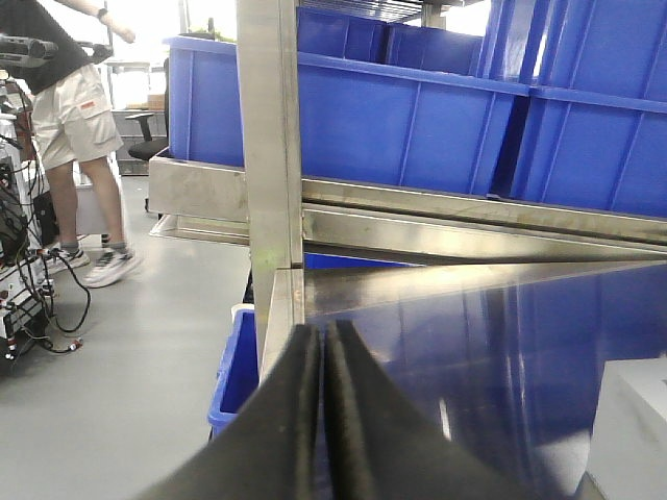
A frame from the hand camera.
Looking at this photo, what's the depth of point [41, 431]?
1.55 m

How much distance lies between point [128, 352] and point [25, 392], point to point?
0.35 m

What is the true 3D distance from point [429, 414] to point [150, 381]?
1.57 m

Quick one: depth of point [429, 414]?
0.37 m

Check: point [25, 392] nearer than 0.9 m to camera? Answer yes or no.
no

